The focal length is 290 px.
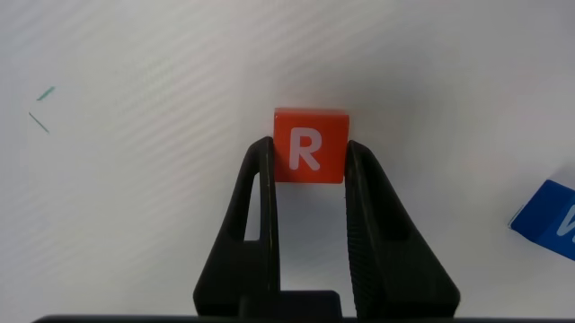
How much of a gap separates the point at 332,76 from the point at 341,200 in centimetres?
5.8

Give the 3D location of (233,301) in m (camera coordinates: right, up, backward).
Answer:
(-0.011, -0.033, -0.067)

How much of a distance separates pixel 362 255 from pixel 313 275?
78 millimetres

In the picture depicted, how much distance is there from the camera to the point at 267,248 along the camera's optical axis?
0.080 metres

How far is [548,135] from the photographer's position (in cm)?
13.2

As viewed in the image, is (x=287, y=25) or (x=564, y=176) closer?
(x=287, y=25)

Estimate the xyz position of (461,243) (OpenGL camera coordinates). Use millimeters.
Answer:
(94, -43, -150)

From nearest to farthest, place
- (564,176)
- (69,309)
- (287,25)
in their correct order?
1. (287,25)
2. (564,176)
3. (69,309)

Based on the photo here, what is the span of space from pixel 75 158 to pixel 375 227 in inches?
5.23

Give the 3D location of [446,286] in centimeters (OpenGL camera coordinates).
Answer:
(3.9, -3.0, -6.8)

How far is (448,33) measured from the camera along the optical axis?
0.118m

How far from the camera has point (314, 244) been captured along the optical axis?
0.149 m

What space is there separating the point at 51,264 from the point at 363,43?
18.8cm

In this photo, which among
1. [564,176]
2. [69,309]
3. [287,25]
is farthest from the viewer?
[69,309]

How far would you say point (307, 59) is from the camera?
12.0 cm

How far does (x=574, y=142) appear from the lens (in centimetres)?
13.3

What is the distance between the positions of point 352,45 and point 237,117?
57mm

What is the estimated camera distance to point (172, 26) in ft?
0.379

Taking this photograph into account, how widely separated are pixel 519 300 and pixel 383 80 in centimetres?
15.1

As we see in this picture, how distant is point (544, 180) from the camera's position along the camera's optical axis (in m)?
0.139

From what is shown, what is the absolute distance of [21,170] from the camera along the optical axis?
134 mm
